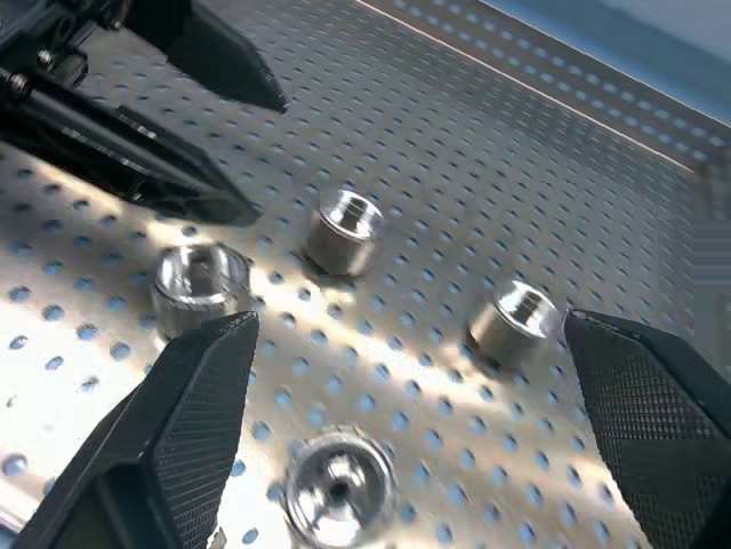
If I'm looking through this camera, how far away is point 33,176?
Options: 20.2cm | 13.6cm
20.2cm

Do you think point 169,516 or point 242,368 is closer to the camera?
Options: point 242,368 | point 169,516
point 169,516

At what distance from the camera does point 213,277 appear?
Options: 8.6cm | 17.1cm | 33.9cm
17.1cm

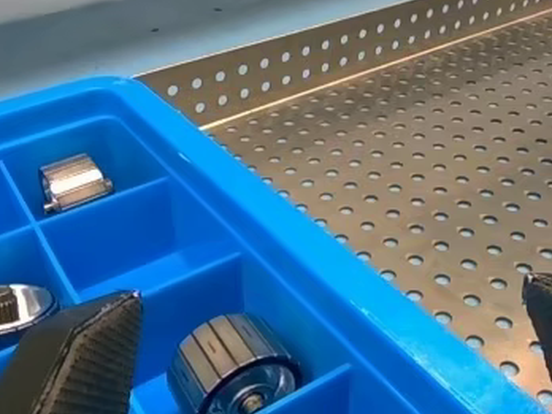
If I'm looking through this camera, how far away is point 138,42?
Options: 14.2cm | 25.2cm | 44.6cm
44.6cm

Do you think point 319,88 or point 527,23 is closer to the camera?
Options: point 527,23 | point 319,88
point 319,88

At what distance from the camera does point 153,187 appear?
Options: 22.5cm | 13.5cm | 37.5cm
22.5cm

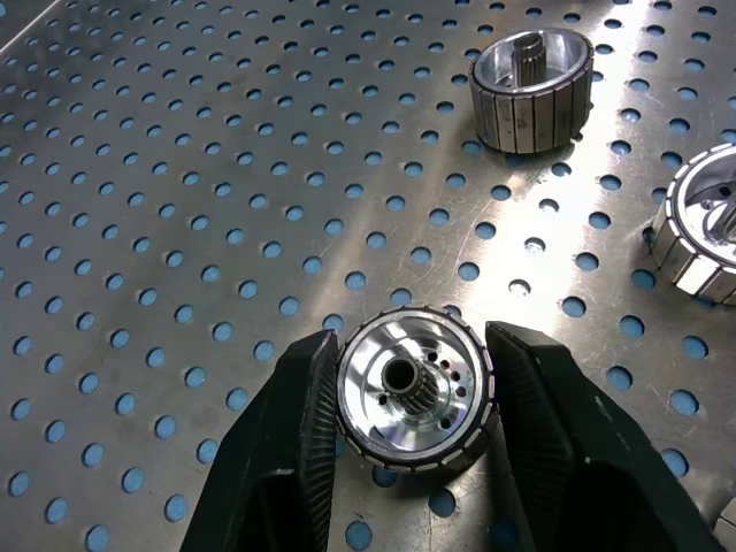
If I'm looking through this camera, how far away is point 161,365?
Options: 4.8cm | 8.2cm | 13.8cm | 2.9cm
13.8cm

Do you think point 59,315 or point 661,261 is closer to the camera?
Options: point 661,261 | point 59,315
point 661,261

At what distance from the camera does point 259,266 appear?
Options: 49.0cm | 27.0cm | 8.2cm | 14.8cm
14.8cm

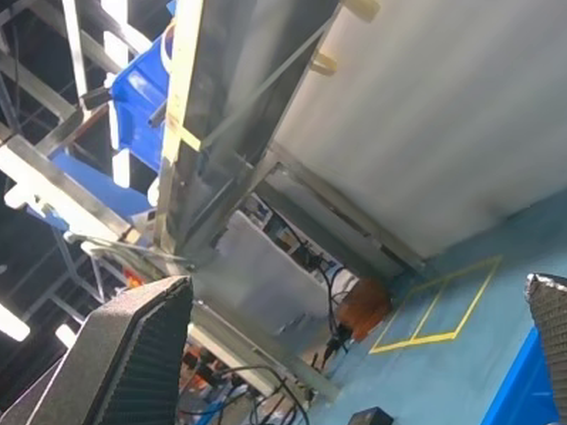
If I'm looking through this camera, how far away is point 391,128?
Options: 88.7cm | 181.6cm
88.7cm

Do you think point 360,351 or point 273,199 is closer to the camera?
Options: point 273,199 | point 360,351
point 360,351

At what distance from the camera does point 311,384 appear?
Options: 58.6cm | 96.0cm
96.0cm

